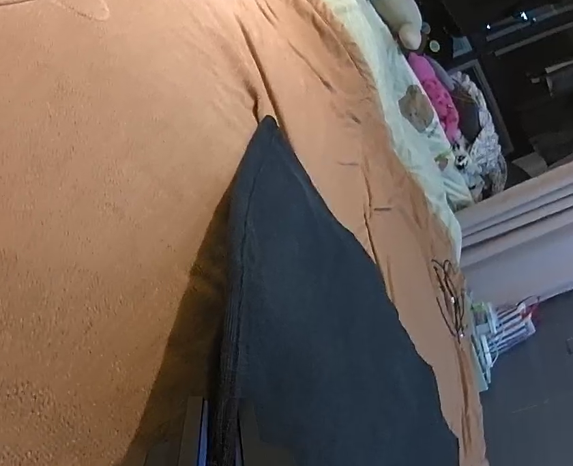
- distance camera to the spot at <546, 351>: 5.9 ft
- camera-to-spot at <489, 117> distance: 6.0 ft
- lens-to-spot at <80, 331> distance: 0.4 ft
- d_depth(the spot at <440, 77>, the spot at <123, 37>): 5.1 ft
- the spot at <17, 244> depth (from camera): 0.4 ft
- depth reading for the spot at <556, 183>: 5.3 ft
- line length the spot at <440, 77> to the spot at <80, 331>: 6.6 ft
